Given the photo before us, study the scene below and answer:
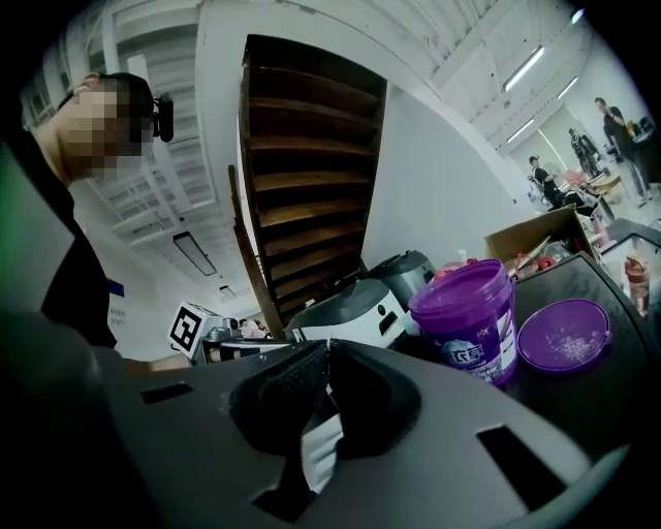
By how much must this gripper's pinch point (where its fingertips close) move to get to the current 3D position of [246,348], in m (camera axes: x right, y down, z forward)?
(-0.103, 0.062, 0.074)

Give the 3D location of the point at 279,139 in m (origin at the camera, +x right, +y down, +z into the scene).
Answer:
(-0.349, -0.885, 0.919)

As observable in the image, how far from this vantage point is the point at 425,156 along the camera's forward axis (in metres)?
1.07

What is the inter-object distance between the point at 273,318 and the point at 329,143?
179.2cm

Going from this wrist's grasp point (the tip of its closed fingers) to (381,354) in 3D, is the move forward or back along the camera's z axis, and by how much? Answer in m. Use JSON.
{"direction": "back", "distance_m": 0.031}

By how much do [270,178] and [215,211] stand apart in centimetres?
116.0

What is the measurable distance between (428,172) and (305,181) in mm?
1065

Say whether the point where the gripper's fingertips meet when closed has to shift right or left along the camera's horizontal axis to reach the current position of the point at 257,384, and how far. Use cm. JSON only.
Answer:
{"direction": "left", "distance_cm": 2.3}

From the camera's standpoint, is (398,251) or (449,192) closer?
(449,192)

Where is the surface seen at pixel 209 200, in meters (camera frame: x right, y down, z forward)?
(-1.174, -0.617, 1.259)

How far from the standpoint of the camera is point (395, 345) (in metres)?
0.45

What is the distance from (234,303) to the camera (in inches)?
162.49

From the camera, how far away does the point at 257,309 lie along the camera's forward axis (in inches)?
170.78

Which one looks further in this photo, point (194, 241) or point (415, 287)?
point (194, 241)

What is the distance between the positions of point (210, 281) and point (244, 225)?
8.424 feet

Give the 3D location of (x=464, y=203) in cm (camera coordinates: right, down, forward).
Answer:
(108.5, -48.2, 96.2)

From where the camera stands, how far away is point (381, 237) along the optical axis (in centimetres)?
173.8

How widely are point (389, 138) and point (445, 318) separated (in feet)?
5.70

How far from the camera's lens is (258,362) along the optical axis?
67 millimetres

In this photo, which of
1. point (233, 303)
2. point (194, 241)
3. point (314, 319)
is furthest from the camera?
point (233, 303)

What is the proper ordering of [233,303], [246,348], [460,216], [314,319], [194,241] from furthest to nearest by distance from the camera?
[233,303] → [194,241] → [460,216] → [314,319] → [246,348]

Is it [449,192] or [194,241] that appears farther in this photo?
[194,241]

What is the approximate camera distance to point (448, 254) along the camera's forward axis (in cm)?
117.9

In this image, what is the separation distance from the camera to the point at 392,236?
1611 millimetres

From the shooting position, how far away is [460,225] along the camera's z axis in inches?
40.88

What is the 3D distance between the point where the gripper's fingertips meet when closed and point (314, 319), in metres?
0.61

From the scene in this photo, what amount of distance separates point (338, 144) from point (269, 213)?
859 millimetres
